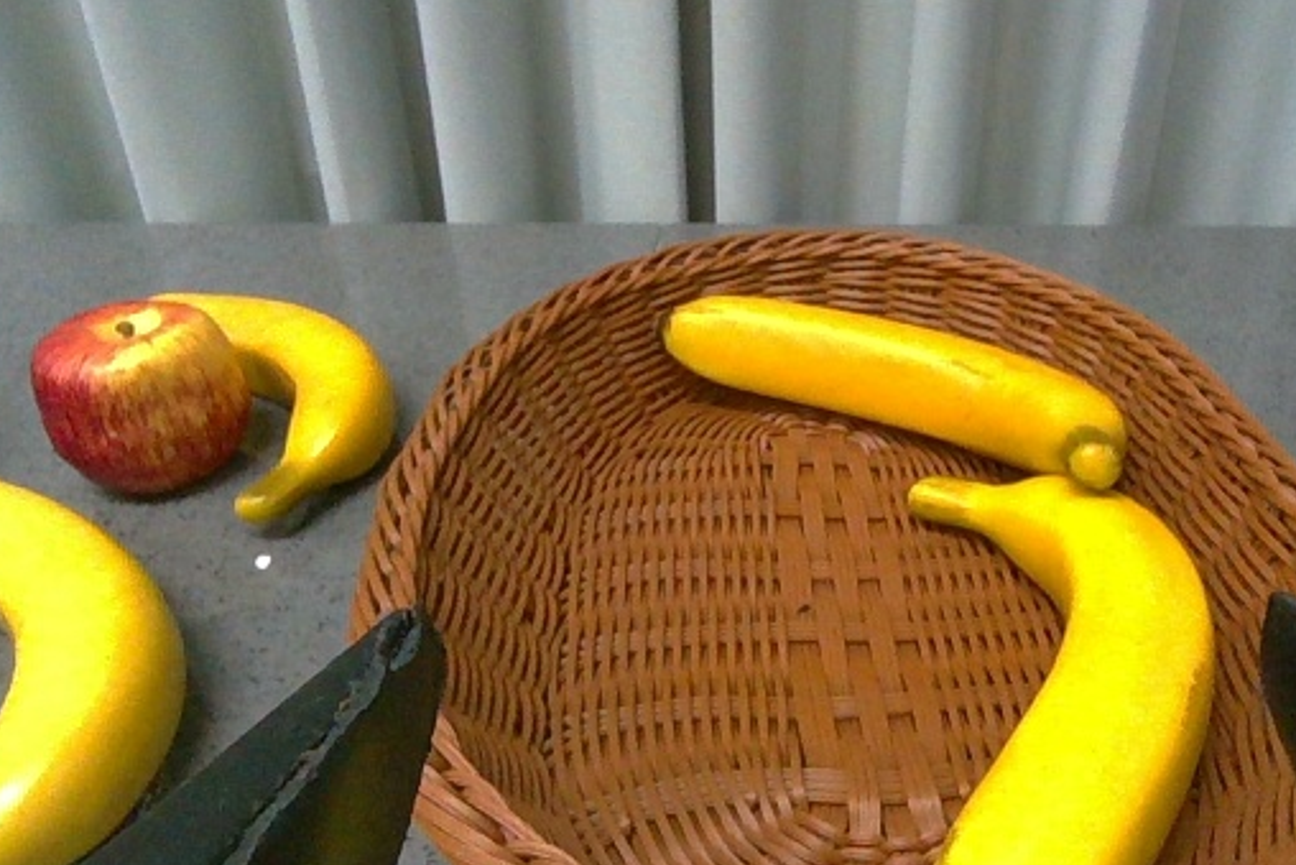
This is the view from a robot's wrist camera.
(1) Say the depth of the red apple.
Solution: 36.7cm
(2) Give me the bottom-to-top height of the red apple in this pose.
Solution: 6.4cm
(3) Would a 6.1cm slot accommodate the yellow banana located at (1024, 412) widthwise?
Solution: yep
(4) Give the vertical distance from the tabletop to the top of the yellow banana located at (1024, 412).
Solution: 5.8cm
